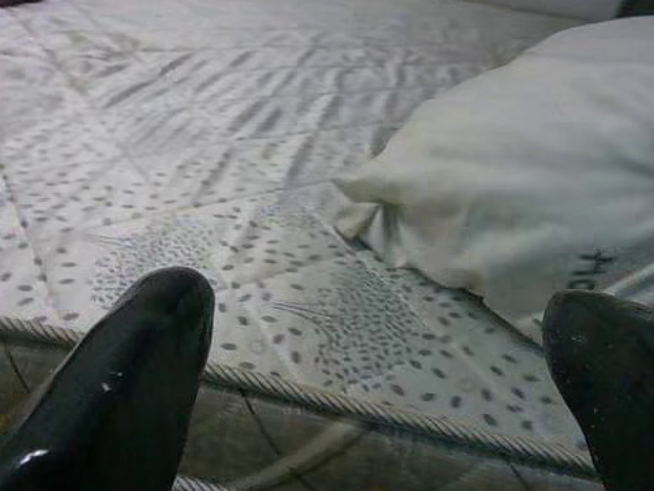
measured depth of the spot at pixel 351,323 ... 33.7 centimeters
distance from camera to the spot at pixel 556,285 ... 29.6 centimeters
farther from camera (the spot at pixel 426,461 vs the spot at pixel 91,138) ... the spot at pixel 91,138
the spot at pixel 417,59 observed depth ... 86.7 centimeters
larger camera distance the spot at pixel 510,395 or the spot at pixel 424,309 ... the spot at pixel 424,309
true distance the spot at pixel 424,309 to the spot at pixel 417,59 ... 62.2 centimeters
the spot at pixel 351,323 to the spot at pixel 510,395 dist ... 10.6 centimeters
